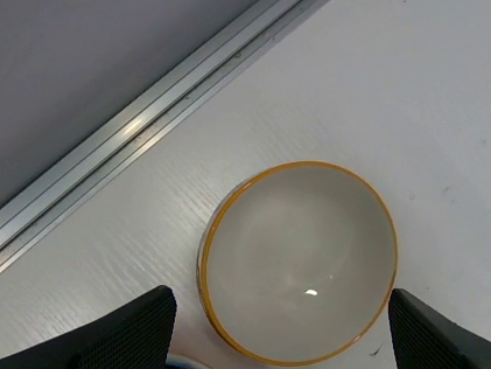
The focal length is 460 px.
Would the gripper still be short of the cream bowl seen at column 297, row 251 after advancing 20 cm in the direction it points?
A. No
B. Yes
A
